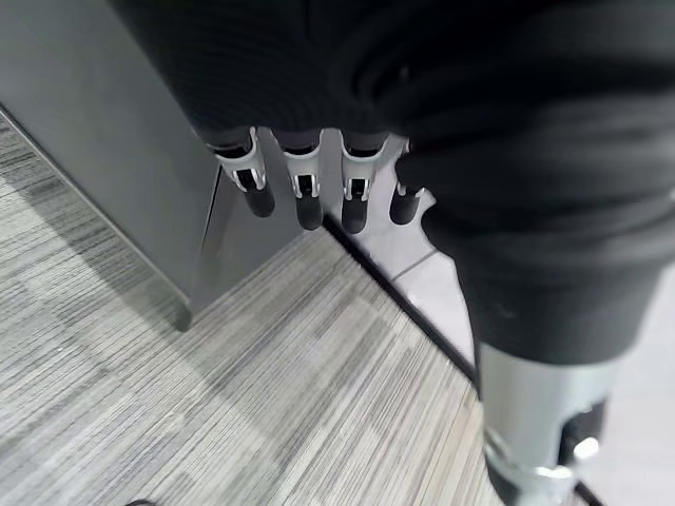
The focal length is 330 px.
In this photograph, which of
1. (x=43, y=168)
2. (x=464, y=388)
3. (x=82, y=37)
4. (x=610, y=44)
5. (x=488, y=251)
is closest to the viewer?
(x=610, y=44)

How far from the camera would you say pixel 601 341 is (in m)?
0.060

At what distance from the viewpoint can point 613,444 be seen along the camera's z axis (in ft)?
2.422

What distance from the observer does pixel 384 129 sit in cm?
6.8

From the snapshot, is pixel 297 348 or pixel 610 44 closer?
pixel 610 44

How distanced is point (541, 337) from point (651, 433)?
90.0 centimetres

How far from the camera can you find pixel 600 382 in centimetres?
6.5

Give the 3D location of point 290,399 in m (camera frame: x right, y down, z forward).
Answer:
(-0.104, 0.242, 0.633)

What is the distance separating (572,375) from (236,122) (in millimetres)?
91

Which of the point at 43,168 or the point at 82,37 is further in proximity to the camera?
the point at 43,168

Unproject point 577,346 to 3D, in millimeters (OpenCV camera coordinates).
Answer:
(42, 13, 60)

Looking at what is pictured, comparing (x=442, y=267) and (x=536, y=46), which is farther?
(x=442, y=267)

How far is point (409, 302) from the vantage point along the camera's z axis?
841 millimetres

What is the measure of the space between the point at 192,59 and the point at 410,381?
801mm

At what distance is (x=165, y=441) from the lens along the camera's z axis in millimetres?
513

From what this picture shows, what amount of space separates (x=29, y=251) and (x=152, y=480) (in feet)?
1.318

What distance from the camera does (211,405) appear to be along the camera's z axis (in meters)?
0.565

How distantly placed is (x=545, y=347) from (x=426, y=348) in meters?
0.818

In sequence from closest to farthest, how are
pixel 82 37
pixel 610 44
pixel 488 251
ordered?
pixel 610 44 < pixel 488 251 < pixel 82 37

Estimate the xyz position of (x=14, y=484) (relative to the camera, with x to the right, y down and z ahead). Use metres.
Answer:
(-0.422, 0.271, 0.413)

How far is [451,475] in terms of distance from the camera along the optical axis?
735mm

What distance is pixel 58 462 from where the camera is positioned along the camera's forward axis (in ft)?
1.459

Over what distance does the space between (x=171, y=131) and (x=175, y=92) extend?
0.192 m
